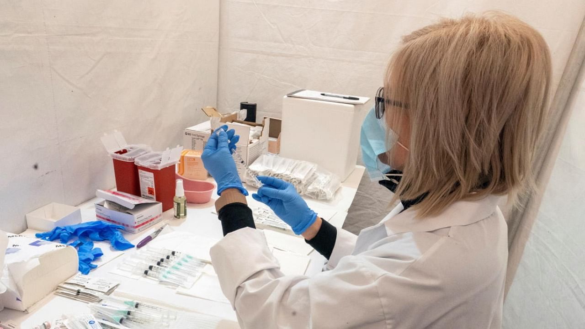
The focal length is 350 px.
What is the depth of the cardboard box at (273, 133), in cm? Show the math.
Edge pixels: (272, 117), (271, 153)
Actual size parallel to the image plane ≈ 20.5 cm
Size in the image = sqrt((272 - 271)^2 + (153 - 117)^2) = 36 px
Depth = focal length * actual size / size in the image = 350 * 20.5 / 36 = 199.3 cm
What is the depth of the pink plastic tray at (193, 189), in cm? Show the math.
Edge pixels: (176, 179), (215, 186)
Actual size parallel to the image plane ≈ 16.5 cm
Size in the image = sqrt((215 - 176)^2 + (186 - 179)^2) = 40 px
Depth = focal length * actual size / size in the image = 350 * 16.5 / 40 = 144.4 cm
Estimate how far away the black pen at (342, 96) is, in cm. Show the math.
Edge pixels: (320, 94), (359, 99)
Actual size parallel to the image plane ≈ 20.1 cm
Size in the image = sqrt((359 - 320)^2 + (99 - 94)^2) = 39 px
Depth = focal length * actual size / size in the image = 350 * 20.1 / 39 = 180.4 cm
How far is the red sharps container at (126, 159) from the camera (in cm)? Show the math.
Edge pixels: (119, 131), (119, 191)
Actual size parallel to the image plane ≈ 21.6 cm
Size in the image = 191 - 131 = 60 px
Depth = focal length * actual size / size in the image = 350 * 21.6 / 60 = 126.0 cm
